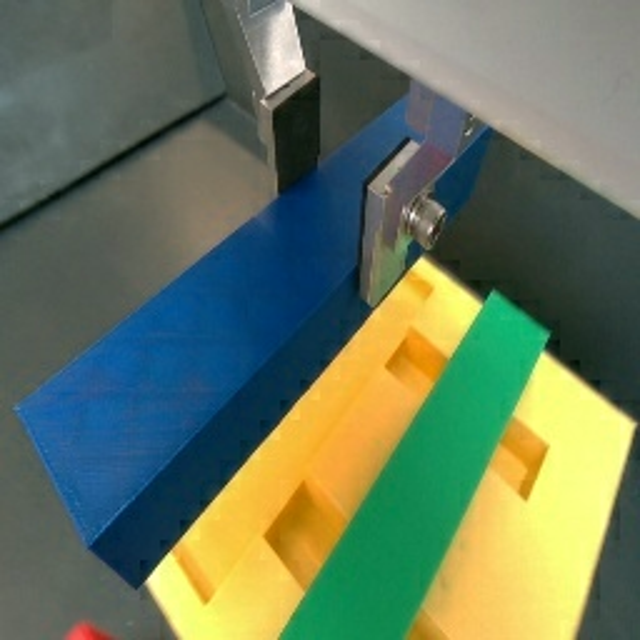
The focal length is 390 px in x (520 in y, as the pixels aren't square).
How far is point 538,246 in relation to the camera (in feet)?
0.982

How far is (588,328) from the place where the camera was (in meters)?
0.293

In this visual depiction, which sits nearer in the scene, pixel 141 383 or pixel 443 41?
pixel 443 41

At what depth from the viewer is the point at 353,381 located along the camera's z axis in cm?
24.7

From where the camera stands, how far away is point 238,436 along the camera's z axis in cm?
11.9

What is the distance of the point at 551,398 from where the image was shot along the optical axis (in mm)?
236

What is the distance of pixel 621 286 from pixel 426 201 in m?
0.236

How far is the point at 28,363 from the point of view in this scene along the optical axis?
28.7cm

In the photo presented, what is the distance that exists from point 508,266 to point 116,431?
31.0 centimetres

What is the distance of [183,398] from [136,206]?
0.314 metres

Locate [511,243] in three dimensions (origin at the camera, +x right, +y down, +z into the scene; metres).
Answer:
(0.160, -0.046, 0.314)

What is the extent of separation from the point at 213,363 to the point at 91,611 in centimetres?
18.0

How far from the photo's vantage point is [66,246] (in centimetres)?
34.5

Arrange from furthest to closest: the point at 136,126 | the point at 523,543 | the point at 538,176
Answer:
1. the point at 136,126
2. the point at 538,176
3. the point at 523,543

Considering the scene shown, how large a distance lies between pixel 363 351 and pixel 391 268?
0.426 ft

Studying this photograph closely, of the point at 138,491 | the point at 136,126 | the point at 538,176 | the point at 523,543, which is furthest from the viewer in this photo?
the point at 136,126

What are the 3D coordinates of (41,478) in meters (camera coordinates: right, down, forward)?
(-0.175, 0.077, 0.249)

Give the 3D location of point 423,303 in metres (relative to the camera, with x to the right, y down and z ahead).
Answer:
(0.079, -0.009, 0.278)

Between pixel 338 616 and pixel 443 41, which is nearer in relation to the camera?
pixel 443 41

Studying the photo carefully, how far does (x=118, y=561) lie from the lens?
0.327 ft

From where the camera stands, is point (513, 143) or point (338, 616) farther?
point (513, 143)

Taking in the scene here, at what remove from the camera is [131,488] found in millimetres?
95

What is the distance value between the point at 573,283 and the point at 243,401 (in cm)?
28.1
